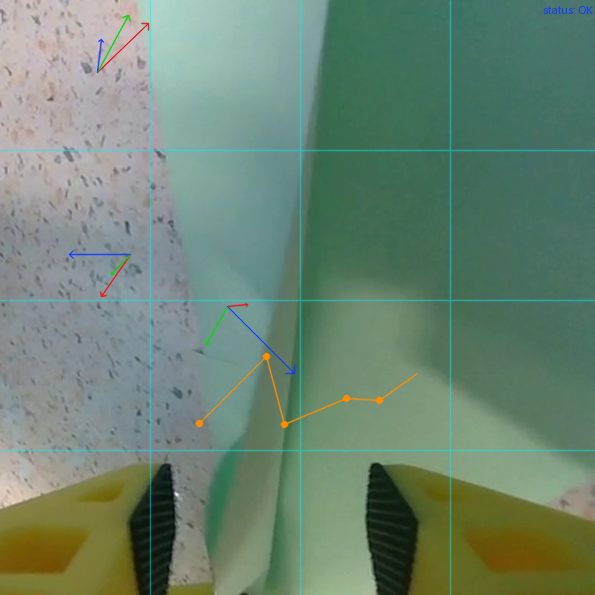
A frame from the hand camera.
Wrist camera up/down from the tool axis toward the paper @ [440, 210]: Up.
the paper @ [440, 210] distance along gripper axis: 2.8 cm.
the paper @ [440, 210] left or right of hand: Right.
